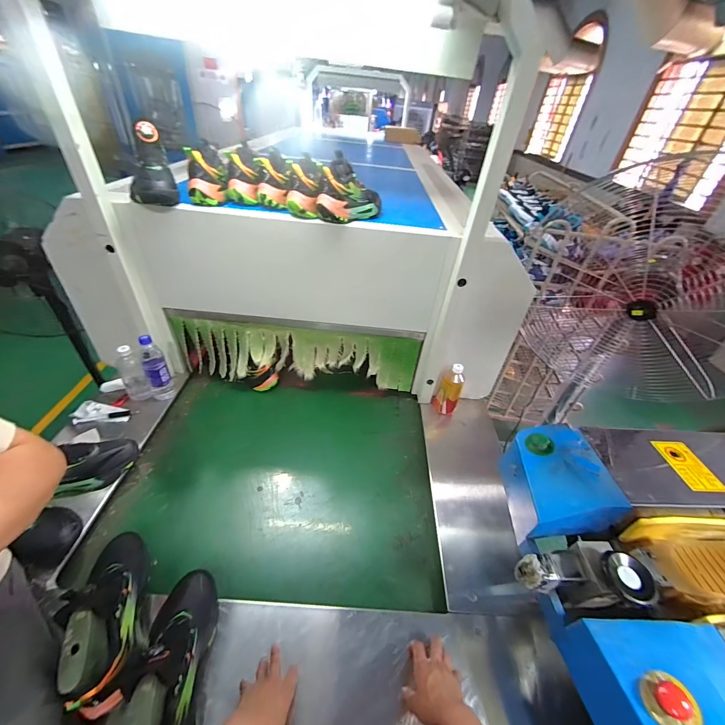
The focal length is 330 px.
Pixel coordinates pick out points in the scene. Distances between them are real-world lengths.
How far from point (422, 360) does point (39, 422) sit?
5.750 ft

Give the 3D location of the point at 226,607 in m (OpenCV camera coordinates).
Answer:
(-0.260, 0.468, 0.625)

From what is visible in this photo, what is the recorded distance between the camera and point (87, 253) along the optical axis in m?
0.813

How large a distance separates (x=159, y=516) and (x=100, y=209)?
0.715 meters

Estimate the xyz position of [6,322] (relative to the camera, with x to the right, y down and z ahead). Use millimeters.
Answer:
(-1178, -134, 1085)

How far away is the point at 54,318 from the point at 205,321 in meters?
0.637

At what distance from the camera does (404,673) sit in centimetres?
58.8

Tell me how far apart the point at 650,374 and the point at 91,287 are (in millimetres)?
1704

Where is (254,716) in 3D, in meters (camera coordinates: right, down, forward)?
(-0.142, 0.466, 0.431)

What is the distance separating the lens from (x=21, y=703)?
1.431ft

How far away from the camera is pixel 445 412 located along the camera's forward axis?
105.9 centimetres

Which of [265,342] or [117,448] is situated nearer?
[117,448]

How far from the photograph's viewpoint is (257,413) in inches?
41.17

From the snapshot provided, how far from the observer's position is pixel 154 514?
77.0 cm

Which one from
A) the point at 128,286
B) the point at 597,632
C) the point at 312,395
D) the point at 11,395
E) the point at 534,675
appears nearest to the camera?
the point at 597,632

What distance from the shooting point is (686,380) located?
3.326ft

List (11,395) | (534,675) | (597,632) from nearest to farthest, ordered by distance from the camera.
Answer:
(597,632), (534,675), (11,395)

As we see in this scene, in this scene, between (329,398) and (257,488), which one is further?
(329,398)

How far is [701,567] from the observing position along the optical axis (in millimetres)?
648

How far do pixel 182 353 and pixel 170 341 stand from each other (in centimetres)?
5.7

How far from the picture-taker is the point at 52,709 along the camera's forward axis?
454 mm

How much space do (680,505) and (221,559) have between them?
0.952 meters

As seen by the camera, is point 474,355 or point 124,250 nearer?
point 124,250
